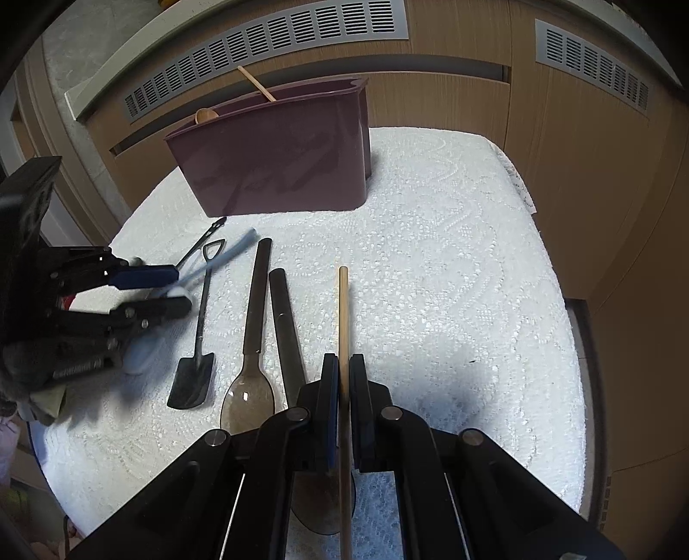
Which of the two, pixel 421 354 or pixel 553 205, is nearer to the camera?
pixel 421 354

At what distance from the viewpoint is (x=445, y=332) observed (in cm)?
14.3

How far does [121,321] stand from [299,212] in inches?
6.82

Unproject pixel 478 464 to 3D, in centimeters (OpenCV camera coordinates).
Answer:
(3.4, 4.3, 5.0)

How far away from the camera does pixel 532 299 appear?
0.473ft

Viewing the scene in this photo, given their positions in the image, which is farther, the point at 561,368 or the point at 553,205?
the point at 553,205

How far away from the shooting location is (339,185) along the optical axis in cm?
20.3

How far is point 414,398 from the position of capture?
4.87 inches

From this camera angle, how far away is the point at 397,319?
15.3 cm

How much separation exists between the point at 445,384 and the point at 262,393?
9.7 centimetres

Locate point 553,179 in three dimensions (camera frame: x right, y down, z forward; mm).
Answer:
(382, -204, 332)

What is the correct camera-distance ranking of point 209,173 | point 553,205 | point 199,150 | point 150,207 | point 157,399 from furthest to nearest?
point 553,205, point 150,207, point 209,173, point 199,150, point 157,399

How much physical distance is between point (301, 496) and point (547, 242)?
0.618 meters

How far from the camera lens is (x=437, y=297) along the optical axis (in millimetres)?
158

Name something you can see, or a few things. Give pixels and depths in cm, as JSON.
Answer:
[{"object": "wooden stick", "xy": [343, 310], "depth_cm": 15.2}]

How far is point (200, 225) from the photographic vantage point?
251mm

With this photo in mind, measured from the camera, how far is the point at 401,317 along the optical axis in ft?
0.503

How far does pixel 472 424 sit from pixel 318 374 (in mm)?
87
